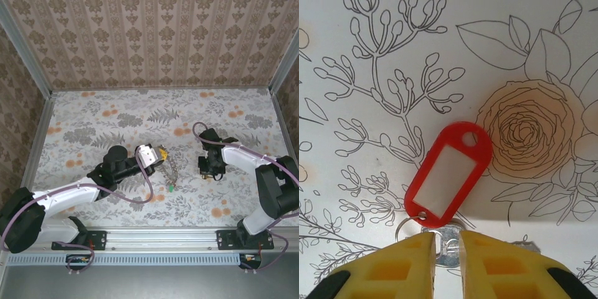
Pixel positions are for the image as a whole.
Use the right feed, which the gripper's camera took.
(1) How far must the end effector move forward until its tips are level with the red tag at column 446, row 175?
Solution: 1.4 centimetres
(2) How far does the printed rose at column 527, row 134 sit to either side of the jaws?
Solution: 3.0 centimetres to the right
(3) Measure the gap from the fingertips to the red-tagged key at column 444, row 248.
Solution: 2.0 centimetres
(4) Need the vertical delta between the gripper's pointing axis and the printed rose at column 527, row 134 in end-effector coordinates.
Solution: 3.8 centimetres up
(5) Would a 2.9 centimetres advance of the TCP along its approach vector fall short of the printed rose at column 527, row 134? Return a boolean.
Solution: False
